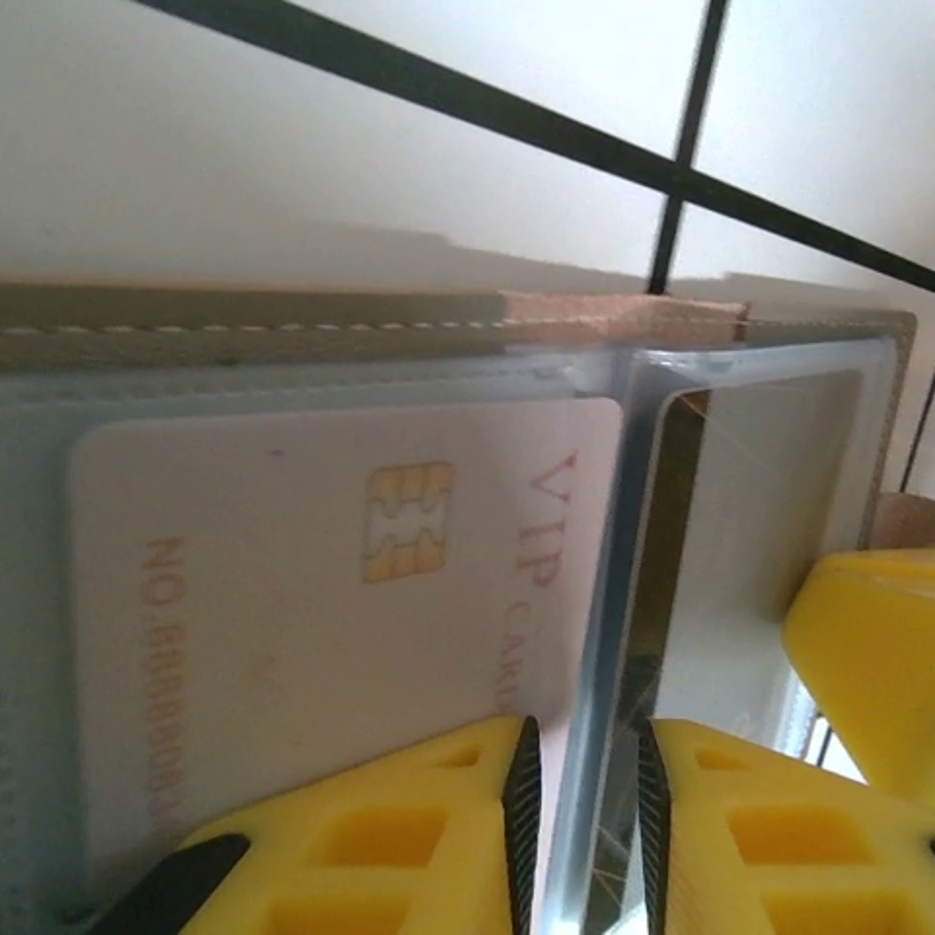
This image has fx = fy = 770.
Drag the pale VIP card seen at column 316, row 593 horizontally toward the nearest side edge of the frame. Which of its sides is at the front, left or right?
Left.
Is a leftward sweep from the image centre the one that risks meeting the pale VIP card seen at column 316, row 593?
Yes.
